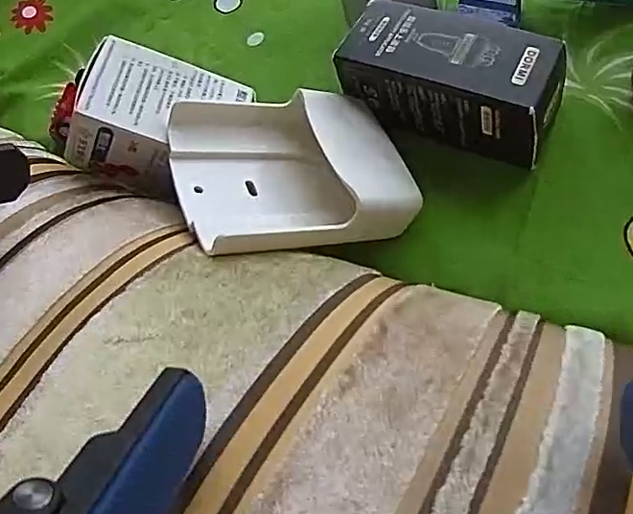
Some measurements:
**Find the distance between the surface at <622, 434> and the camera.**
106 millimeters

**Distance, the surface at <368, 157> to the surface at <622, 434>?**
135 millimeters

**What's the as-the-crow-flies distance from the surface at <85, 84> to the surface at <590, 231>?**
195 millimeters

**In this photo, does the surface at <368, 157> lie less than 92 millimeters from the point the shot was taken from? Answer yes or no.**
No

